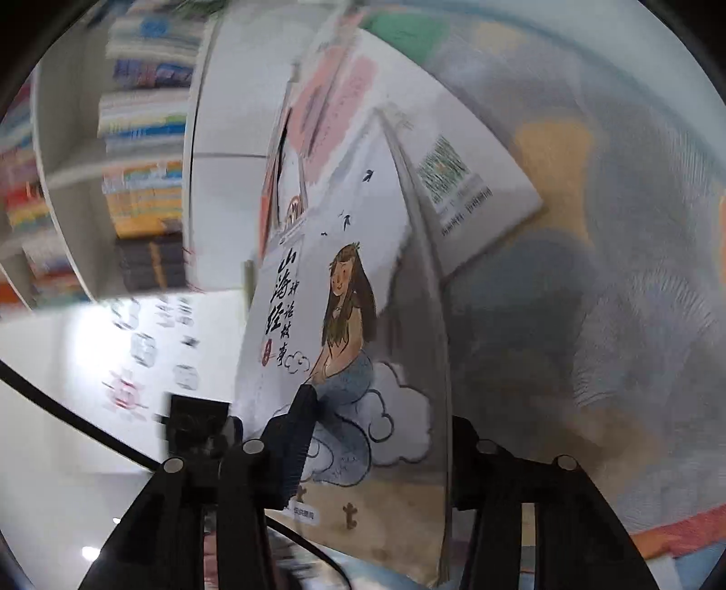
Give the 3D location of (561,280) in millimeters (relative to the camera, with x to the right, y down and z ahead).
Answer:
(67, -13, 78)

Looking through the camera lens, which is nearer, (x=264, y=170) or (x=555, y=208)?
(x=555, y=208)

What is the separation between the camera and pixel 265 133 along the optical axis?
443 millimetres

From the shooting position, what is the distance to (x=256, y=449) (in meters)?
0.07

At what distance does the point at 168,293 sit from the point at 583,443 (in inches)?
39.77

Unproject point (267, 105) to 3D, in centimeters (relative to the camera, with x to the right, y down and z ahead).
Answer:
(-18.2, -39.8, 38.9)

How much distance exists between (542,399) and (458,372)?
4.3 centimetres

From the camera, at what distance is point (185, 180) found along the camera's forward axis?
45.8 centimetres

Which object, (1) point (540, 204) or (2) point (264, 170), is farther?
(2) point (264, 170)

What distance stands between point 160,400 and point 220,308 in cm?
81.2

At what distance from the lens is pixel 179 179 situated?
48.4cm

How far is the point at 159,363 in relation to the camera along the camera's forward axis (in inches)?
59.46

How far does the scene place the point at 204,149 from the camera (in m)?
0.42

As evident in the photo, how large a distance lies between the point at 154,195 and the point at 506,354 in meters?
0.74

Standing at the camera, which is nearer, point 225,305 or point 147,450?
point 147,450

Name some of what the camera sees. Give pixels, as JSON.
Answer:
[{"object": "QR code", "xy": [453, 182]}]

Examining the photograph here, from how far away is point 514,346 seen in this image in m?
0.10

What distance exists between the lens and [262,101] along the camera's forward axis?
377 mm
